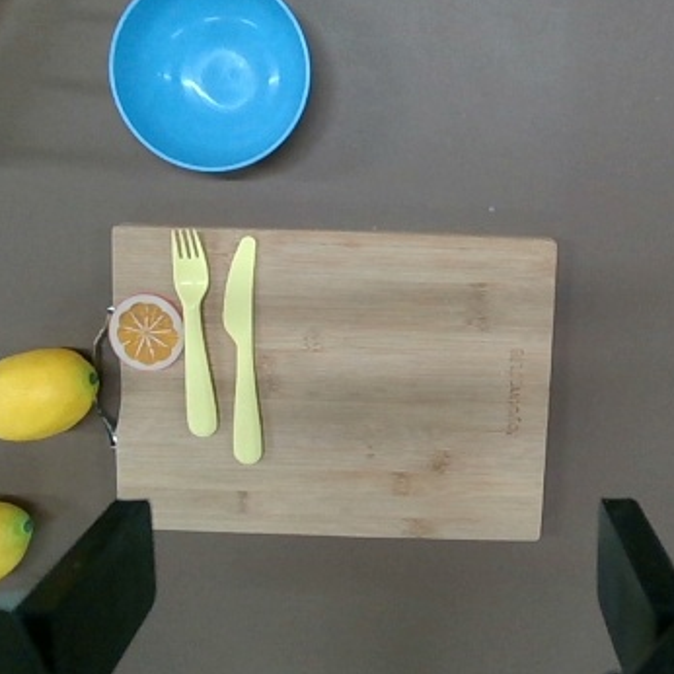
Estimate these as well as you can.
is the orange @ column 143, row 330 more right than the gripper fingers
No
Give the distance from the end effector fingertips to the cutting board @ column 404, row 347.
Close to 0.405 m.
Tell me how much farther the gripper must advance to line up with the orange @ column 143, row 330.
It's 0.395 m.
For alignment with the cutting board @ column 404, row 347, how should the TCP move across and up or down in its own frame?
It's 0.006 m to the left and 0.061 m down.
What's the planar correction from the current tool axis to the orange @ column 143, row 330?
The sideways and vertical offset from the gripper's axis to the orange @ column 143, row 330 is 0.201 m to the left and 0.047 m down.
